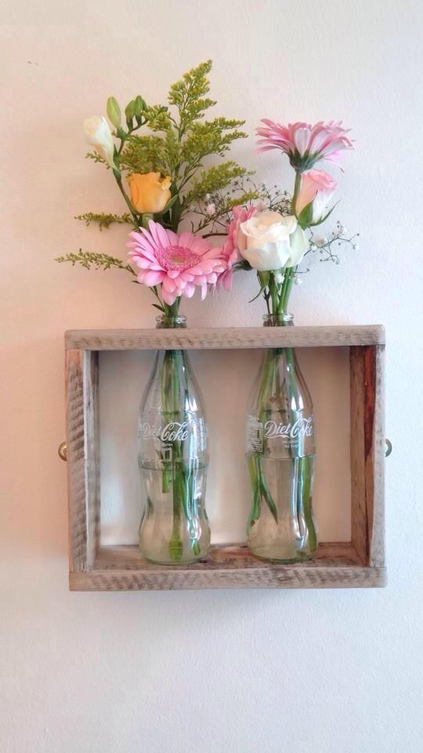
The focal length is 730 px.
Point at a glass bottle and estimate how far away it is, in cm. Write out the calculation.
Position in the image: (173, 460)
Edges: (171, 318), (175, 563)
Span in the image = sqrt((175 - 171)**2 + (563 - 318)**2) = 245 px
Physical span ~ 19.6 cm
Depth = focal length * physical span / span in the image = 730 * 19.6 / 245 = 58.4 cm
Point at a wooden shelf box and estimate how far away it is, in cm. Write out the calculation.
Position in the image: (229, 556)
Edges: (67, 469), (382, 467)
Span in the image = sqrt((382 - 67)**2 + (469 - 467)**2) = 315 px
Physical span ~ 24.2 cm
Depth = focal length * physical span / span in the image = 730 * 24.2 / 315 = 56.1 cm
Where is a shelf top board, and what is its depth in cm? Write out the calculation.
Position in the image: (222, 338)
Edges: (65, 340), (382, 336)
Span in the image = sqrt((382 - 65)**2 + (340 - 336)**2) = 317 px
Physical span ~ 23.7 cm
Depth = focal length * physical span / span in the image = 730 * 23.7 / 317 = 54.6 cm
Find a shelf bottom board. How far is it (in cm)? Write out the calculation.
Position in the image: (226, 570)
Edges: (71, 572), (384, 570)
Span in the image = sqrt((384 - 71)**2 + (572 - 570)**2) = 313 px
Physical span ~ 24.1 cm
Depth = focal length * physical span / span in the image = 730 * 24.1 / 313 = 56.2 cm
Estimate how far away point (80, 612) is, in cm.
63.6
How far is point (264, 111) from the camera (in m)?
0.619
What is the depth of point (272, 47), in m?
0.620
